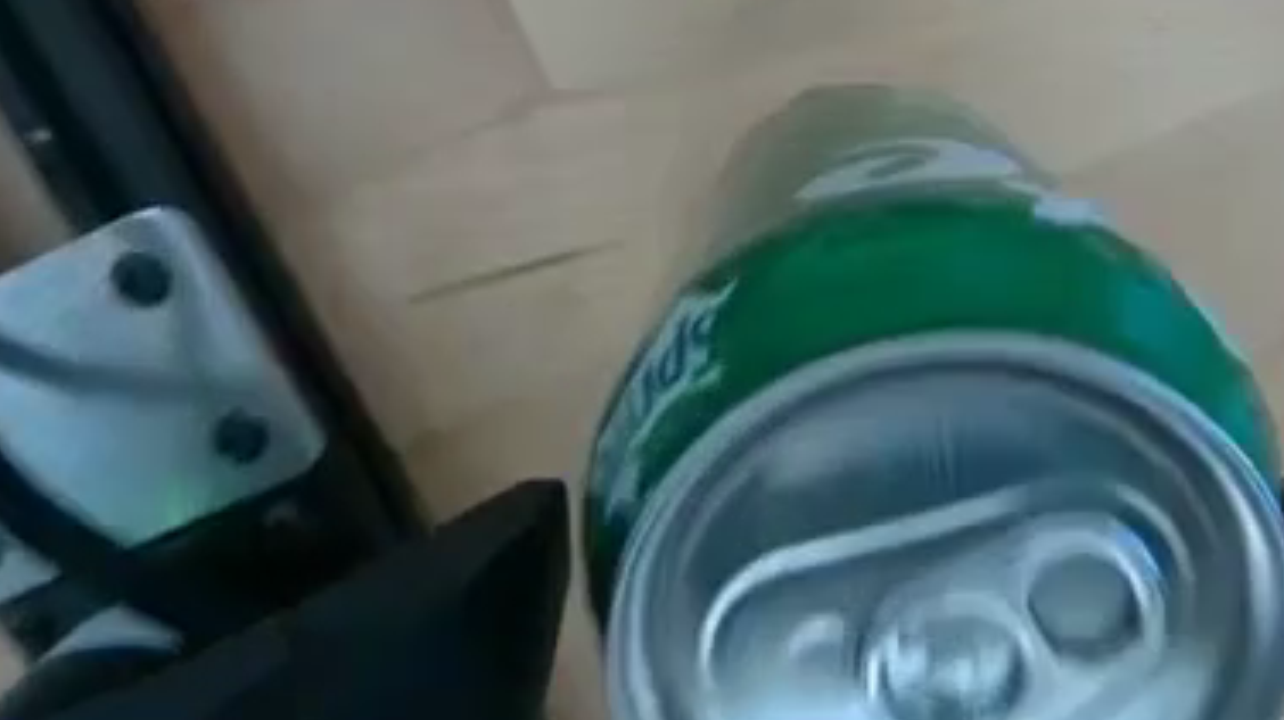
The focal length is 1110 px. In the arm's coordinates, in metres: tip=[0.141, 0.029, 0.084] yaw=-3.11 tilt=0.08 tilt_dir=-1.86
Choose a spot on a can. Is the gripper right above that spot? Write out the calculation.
Can: pixel (944, 561)
Where the gripper would land: (901, 525)
Gap right in the image ~ 0.000 m
Gap up in the image ~ 0.011 m, ignoring height (the point only appears below the landing spot because of the viewpoint)
Image right, in the arm's axes = (cos(yaw), sin(yaw)) = (cos(-3.11), sin(-3.11)) = (-1.000, -0.032)
Image up, in the arm's axes = (-sin(yaw), cos(yaw)) = (0.032, -1.000)
Move = gap right * image right + gap up * image up = 0.000 * (-1.000, -0.032) + 0.011 * (0.032, -1.000) = (0.000, -0.011) m
Goal = tip + move = (0.141, 0.029) + (0.000, -0.011) = (0.141, 0.018) m
Length of the move = sqrt(0.000**2 + (-0.011)**2) = 0.011 m
Lined up (within 0.02 m)? 0.011 < 0.02, so yes
